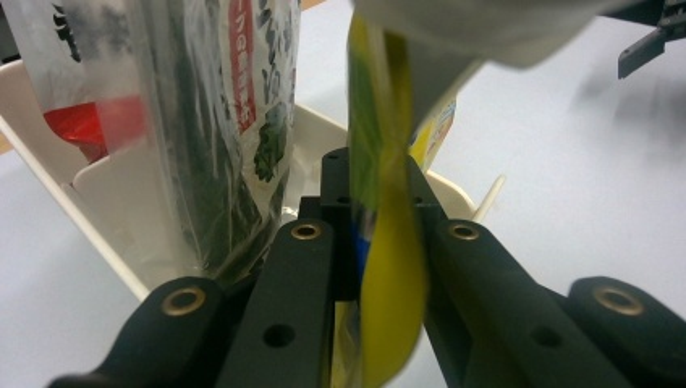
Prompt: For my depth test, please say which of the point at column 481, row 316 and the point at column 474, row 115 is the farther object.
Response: The point at column 474, row 115

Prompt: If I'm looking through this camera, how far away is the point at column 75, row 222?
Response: 11.6 cm

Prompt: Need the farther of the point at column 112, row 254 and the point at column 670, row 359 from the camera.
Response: The point at column 112, row 254

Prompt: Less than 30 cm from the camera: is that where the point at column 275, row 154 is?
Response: Yes

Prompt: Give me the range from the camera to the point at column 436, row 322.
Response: 7.8 cm

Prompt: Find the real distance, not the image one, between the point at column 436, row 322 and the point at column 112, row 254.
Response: 9.8 cm

